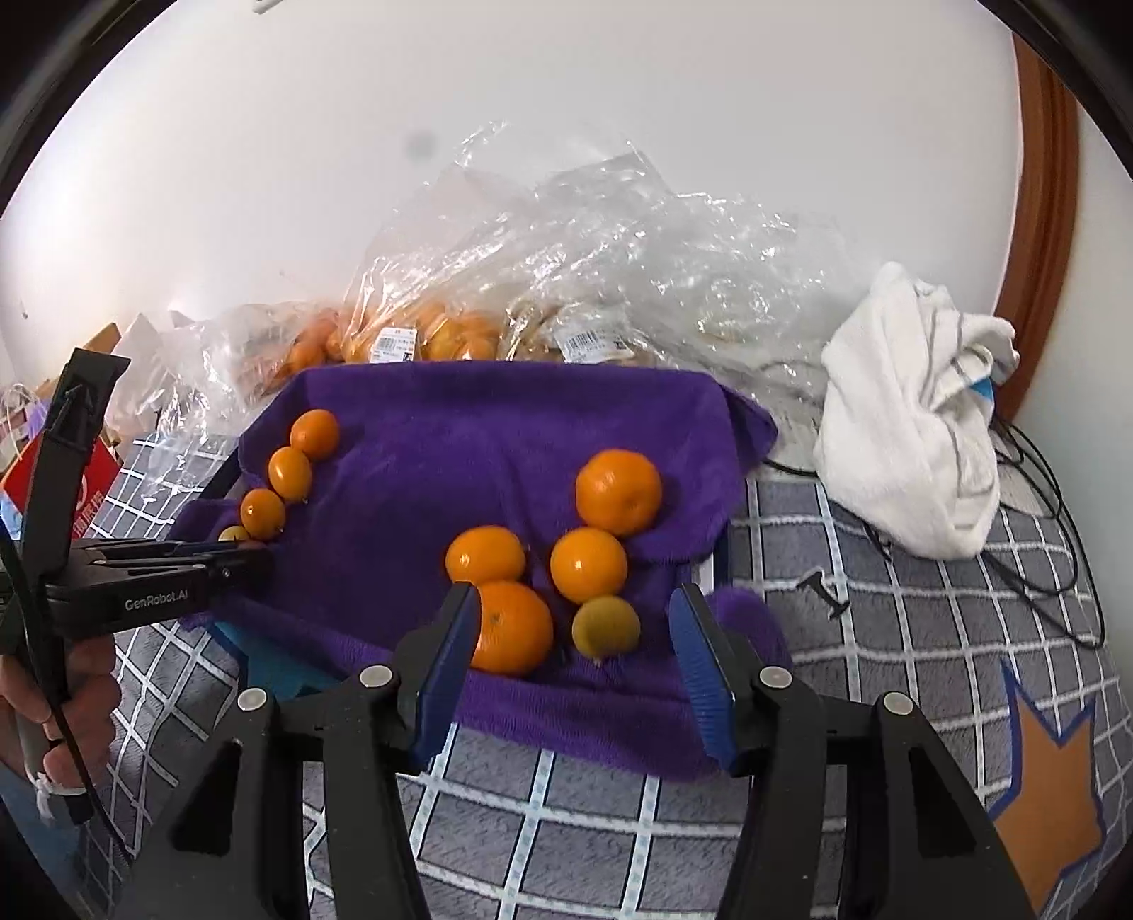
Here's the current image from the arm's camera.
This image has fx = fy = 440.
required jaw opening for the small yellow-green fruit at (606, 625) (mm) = 27
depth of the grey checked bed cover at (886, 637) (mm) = 163
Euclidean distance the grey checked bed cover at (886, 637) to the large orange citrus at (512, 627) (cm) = 17.7
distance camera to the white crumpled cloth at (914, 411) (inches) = 6.9
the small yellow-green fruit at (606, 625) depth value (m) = 0.163
